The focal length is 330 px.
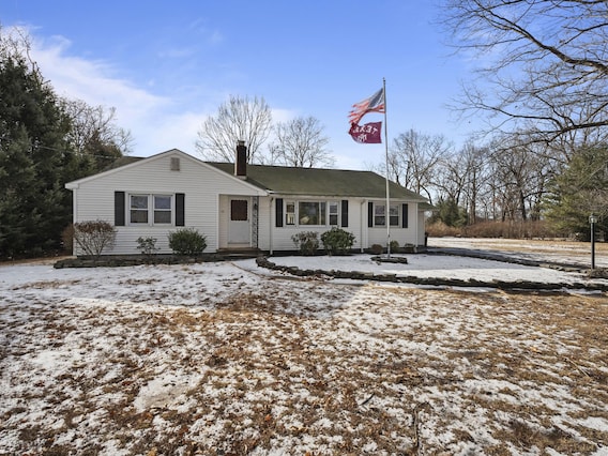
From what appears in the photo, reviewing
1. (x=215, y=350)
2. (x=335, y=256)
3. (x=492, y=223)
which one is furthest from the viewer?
(x=492, y=223)

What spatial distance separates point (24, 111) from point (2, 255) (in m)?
6.53

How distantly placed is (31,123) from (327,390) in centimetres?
1845

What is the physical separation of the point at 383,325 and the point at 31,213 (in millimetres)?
15558

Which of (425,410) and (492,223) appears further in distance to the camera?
(492,223)

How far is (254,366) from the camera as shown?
147 inches

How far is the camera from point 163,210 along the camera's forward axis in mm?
12870

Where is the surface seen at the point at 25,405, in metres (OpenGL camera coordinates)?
(-2.49, -1.58, -2.90)

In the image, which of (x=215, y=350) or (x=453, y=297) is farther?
(x=453, y=297)

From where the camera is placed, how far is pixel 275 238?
47.6ft

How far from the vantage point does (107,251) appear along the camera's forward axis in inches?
474

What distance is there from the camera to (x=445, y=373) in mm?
3667

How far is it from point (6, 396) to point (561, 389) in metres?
5.40

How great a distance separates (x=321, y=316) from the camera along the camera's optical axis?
18.7 feet

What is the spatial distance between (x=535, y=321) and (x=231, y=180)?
11.2 meters

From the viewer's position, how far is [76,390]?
3.15m

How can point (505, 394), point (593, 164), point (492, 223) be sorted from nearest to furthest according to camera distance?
point (505, 394) < point (593, 164) < point (492, 223)

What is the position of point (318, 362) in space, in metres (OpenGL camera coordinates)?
(0.17, -1.58, -3.88)

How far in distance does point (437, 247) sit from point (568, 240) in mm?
15516

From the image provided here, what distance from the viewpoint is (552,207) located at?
26746mm

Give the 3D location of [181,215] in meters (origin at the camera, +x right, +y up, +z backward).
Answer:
(-4.87, 0.49, -12.96)

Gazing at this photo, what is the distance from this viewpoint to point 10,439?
8.06 feet
